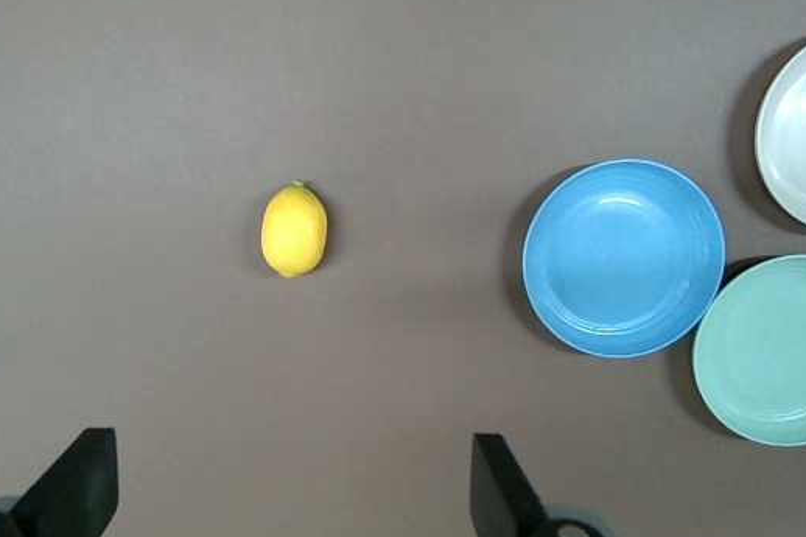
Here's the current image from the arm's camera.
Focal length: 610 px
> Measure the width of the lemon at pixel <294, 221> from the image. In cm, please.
6 cm
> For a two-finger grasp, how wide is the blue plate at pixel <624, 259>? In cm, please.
19 cm
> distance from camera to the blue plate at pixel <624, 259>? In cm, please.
61 cm
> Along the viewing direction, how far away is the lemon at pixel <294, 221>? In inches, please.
22 in
